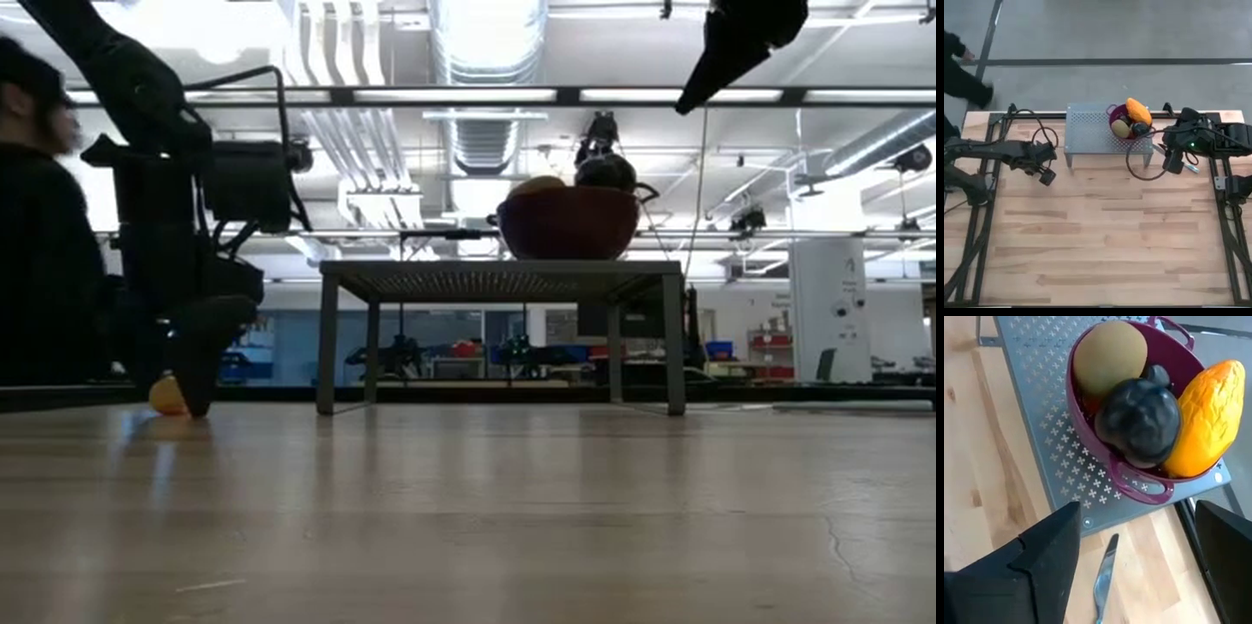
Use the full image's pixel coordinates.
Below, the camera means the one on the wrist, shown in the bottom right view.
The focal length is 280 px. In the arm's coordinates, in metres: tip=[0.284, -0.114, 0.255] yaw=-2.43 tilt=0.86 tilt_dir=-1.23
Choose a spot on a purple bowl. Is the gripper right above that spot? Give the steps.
Purple bowl: at (1103, 457)
Where the gripper would land: (1040, 568)
Gap right in the image: about 0.007 m
Gap up in the image: about 0.060 m
Image right, in the arm's axes = (cos(yaw), sin(yaw)) = (cos(-2.43), sin(-2.43)) = (-0.757, -0.653)
Image up, in the arm's axes = (-sin(yaw), cos(yaw)) = (0.653, -0.757)
Move = gap right * image right + gap up * image up = 0.007 * (-0.757, -0.653) + 0.060 * (0.653, -0.757) = (0.034, -0.050) m
New position = tip + move = (0.284, -0.114) + (0.034, -0.050) = (0.318, -0.164) m
Length of the move = sqrt(0.034^2 + (-0.050)^2) = 0.060 m
Lined up (within 0.02 m)? 0.060 >= 0.02, so no
